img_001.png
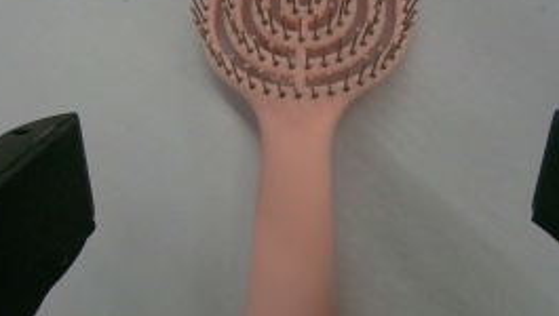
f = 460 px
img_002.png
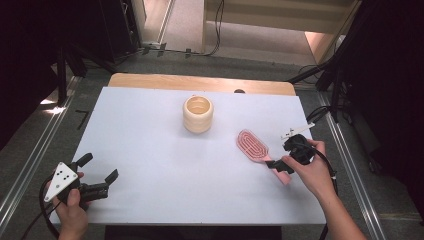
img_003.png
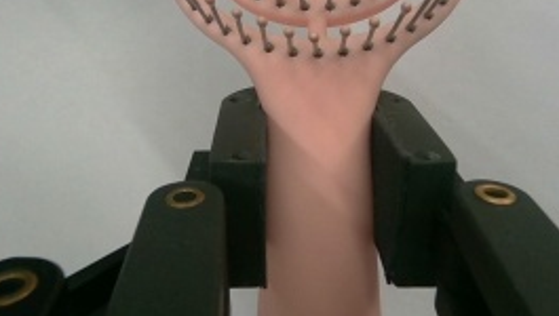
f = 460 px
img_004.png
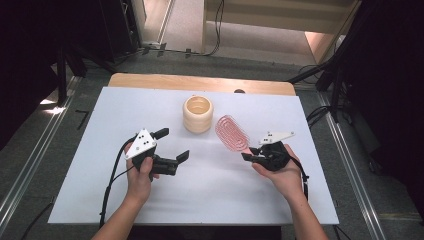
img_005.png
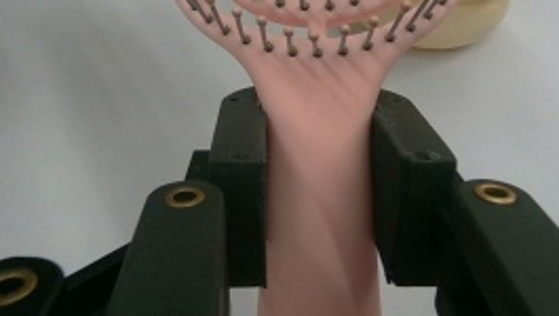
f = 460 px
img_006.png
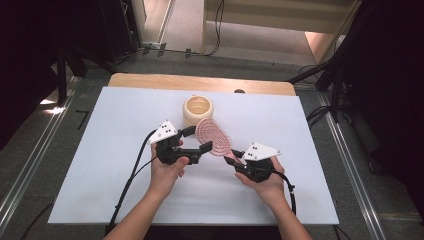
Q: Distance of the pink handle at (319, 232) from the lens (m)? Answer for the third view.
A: 0.093
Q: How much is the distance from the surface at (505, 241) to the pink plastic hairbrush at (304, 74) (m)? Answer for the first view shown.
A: 0.081
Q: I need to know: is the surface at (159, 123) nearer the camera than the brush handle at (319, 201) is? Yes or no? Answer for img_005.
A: no
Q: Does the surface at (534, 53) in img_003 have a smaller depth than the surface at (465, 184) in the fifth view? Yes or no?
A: no
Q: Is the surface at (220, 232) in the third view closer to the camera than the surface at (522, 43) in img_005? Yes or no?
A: yes
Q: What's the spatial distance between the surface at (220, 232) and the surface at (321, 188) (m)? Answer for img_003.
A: 0.032
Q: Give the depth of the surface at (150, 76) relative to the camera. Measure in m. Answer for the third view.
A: 0.193
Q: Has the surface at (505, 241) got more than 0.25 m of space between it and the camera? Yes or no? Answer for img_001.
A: no
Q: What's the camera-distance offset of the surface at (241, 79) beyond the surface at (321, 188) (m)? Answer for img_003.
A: 0.096
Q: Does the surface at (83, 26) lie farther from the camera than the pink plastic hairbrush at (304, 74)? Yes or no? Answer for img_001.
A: yes
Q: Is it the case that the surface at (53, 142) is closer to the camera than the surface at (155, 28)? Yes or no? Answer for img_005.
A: yes
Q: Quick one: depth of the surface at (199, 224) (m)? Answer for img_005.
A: 0.067
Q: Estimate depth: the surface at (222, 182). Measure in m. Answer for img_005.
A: 0.078
